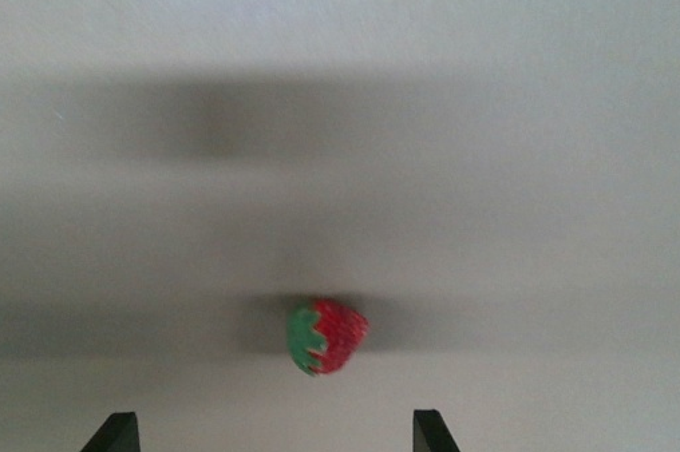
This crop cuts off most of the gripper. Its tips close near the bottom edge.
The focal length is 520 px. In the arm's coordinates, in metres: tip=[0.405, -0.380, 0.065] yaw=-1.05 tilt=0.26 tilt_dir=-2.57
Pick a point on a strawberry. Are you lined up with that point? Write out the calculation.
Strawberry: at (327, 332)
Where the gripper would land: (282, 336)
Offset right in the image ~ 0.019 m
Offset up in the image ~ 0.009 m
Image right, in the arm's axes = (cos(yaw), sin(yaw)) = (cos(-1.05), sin(-1.05)) = (0.498, -0.867)
Image up, in the arm's axes = (-sin(yaw), cos(yaw)) = (0.867, 0.498)
Move = offset right * image right + offset up * image up = 0.019 * (0.498, -0.867) + 0.009 * (0.867, 0.498) = (0.017, -0.012) m
Goal = tip + move = (0.405, -0.380) + (0.017, -0.012) = (0.422, -0.392) m
Distance to move = sqrt(0.017**2 + (-0.012)**2) = 0.021 m
Lined up (within 0.02 m)? 0.021 >= 0.02, so no
